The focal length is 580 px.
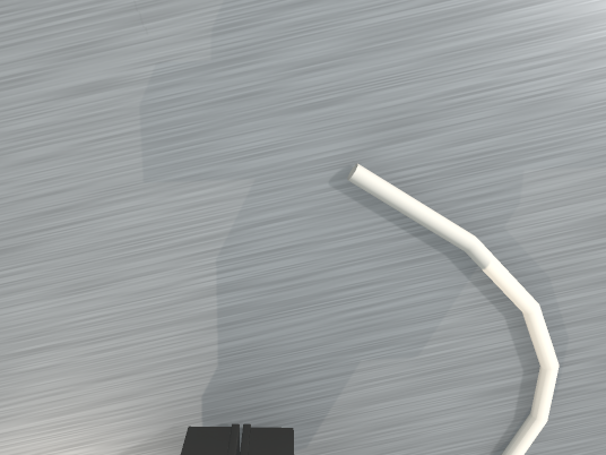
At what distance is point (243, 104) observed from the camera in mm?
135

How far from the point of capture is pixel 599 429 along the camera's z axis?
0.16 metres

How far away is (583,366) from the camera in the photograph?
6.19 inches

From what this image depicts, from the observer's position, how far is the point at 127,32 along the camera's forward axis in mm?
129

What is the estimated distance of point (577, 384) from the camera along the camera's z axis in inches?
6.24

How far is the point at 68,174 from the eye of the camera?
0.447 ft

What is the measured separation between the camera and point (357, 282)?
147mm

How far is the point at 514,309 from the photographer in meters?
0.15

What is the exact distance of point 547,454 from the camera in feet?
0.54
